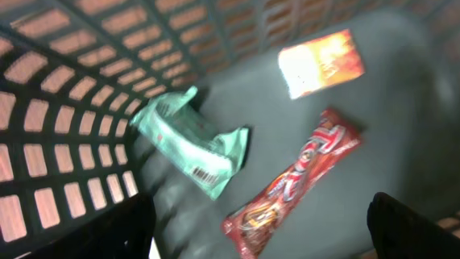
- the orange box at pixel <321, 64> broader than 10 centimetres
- no
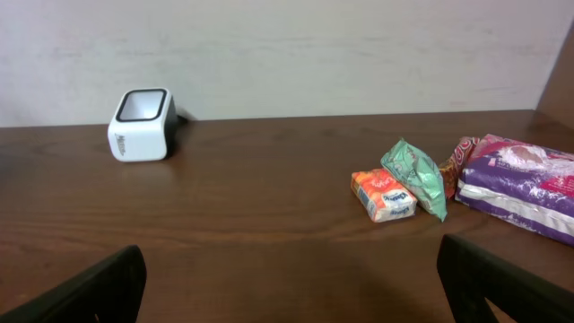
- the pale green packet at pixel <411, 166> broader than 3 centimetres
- yes
